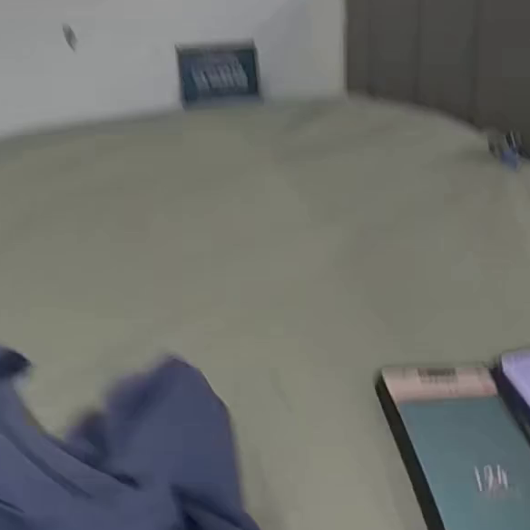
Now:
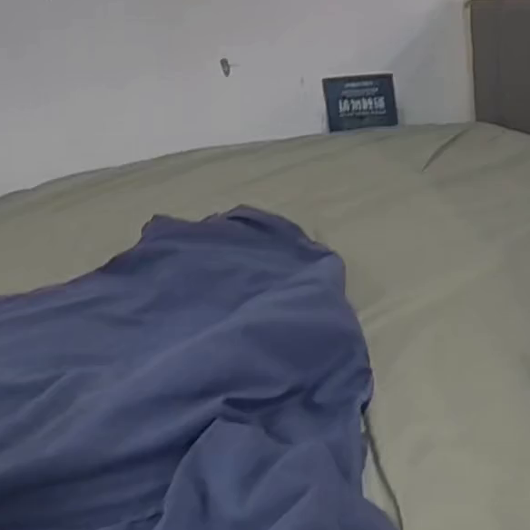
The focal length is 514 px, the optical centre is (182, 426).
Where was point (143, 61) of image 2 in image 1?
out of view
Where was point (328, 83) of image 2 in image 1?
[182, 54]
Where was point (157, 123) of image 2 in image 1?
out of view
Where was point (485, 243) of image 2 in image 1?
[327, 227]
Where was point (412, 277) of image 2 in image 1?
[223, 274]
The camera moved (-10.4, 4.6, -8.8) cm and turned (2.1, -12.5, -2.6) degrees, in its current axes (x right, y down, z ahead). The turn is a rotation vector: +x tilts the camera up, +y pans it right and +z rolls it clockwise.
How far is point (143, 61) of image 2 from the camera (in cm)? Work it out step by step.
In image 1: out of view, so can't triangulate
Estimated depth ≈ 100.0 cm
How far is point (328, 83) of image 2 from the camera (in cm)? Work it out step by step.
In image 1: (182, 54)
Lens distortion: too large to triangulate
Estimated depth ≈ 101.2 cm
